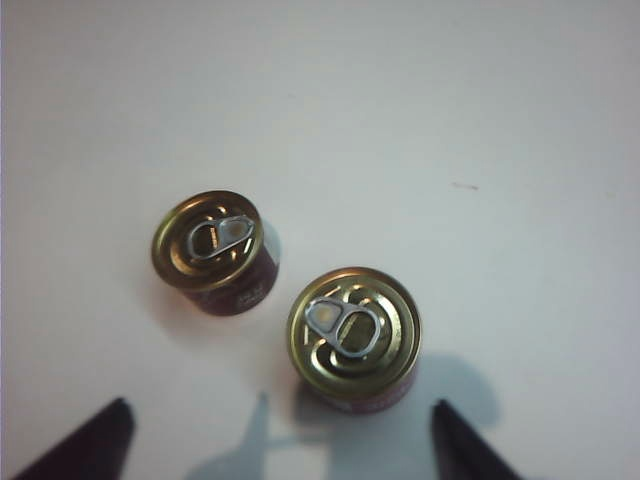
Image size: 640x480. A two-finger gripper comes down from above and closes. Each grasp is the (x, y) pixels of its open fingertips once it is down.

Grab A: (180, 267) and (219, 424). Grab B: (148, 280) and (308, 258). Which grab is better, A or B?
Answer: B

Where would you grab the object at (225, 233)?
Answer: [[165, 311], [285, 222]]

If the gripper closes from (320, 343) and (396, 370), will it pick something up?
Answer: No

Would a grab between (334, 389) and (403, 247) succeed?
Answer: No

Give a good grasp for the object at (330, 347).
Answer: [[280, 378], [439, 322]]

